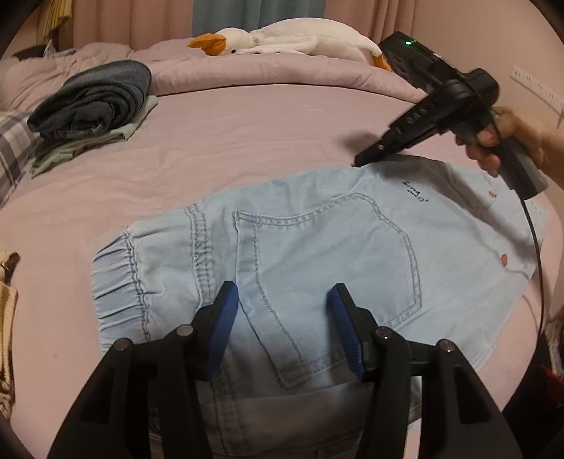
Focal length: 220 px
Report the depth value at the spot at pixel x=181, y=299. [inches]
4.0
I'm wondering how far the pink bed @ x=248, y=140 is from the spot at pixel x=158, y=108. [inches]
10.0
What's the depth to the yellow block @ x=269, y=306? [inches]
Yellow block not visible
